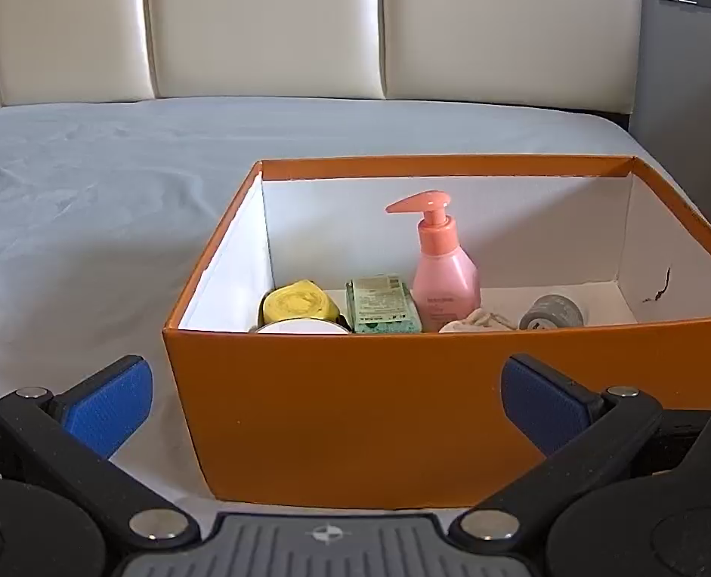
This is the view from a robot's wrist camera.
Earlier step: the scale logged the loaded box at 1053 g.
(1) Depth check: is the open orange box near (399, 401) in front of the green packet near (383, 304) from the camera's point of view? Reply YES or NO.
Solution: YES
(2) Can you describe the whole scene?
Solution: An open orange box with a white interior sits on a bed covered with a pale grey-blue sheet, in front of a cream padded headboard. Inside it are a pink pump bottle, a green package, a rolled yellow item and a few other small things. Two gripper fingers with blue pads reach in from the bottom of the view.
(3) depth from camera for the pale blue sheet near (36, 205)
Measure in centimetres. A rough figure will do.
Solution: Estimated at 65 centimeters.
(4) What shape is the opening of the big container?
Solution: The opening is roughly rectangular, with straight sides.
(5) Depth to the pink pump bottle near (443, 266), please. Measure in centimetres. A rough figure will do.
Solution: 38 centimeters, roughly.
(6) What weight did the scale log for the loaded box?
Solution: 1053 g
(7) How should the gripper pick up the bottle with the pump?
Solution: Grip it around the body and keep it upright, without pressing down on the pump head.
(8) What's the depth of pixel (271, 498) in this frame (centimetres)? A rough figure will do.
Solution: Maybe 29 centimeters.
